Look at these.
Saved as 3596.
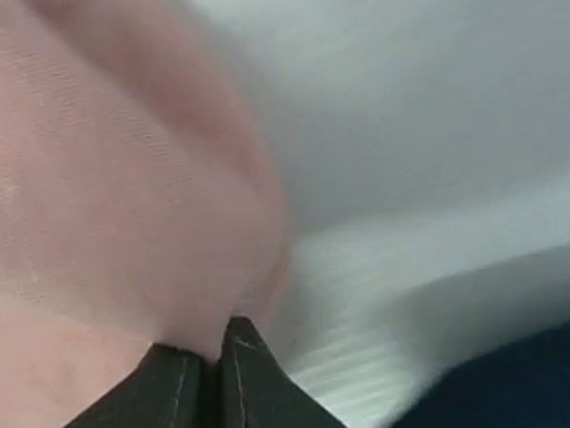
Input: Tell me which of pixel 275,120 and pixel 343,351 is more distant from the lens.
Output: pixel 343,351
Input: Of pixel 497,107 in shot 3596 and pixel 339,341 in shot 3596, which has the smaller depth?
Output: pixel 497,107 in shot 3596
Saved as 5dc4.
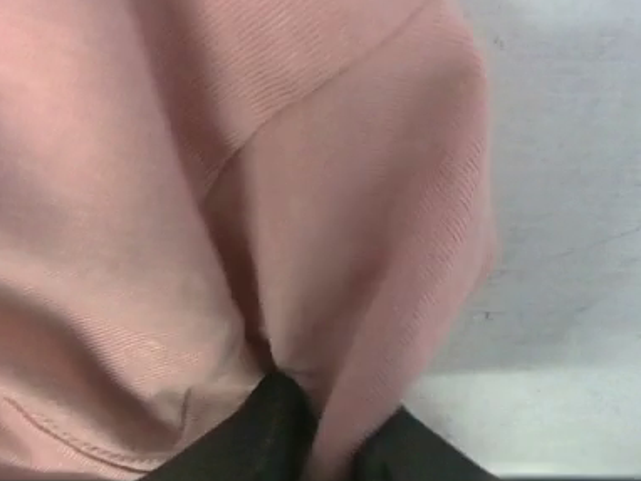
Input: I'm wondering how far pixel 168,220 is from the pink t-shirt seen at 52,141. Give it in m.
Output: 0.023 metres
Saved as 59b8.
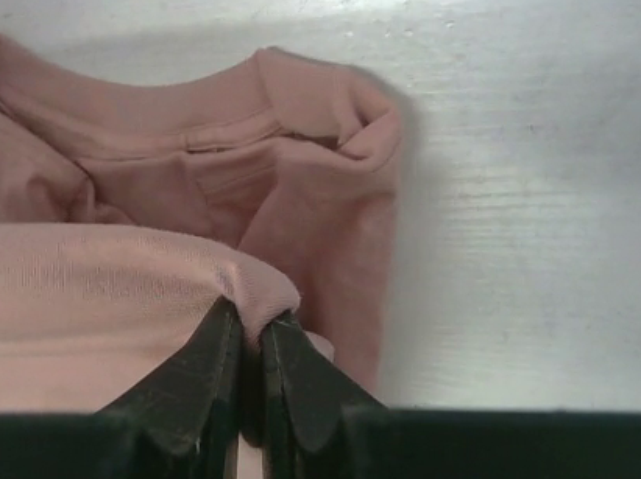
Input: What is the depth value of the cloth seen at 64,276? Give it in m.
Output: 0.158 metres
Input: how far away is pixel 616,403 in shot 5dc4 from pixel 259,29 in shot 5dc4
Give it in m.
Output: 0.112 metres
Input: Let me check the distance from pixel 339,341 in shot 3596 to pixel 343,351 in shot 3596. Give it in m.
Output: 0.003 metres
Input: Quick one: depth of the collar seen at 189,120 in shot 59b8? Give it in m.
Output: 0.230 metres
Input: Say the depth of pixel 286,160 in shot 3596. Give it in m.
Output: 0.158 metres
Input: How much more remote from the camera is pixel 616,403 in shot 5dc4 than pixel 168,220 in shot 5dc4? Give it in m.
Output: 0.025 metres
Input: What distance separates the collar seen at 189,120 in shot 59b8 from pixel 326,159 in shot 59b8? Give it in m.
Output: 0.061 metres
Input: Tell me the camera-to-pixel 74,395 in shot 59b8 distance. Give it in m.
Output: 0.221 metres
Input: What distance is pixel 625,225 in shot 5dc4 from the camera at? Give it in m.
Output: 0.121 metres
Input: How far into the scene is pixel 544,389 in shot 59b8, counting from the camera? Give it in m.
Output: 0.226 metres
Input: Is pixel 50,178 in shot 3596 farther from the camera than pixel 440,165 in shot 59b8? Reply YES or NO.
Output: NO
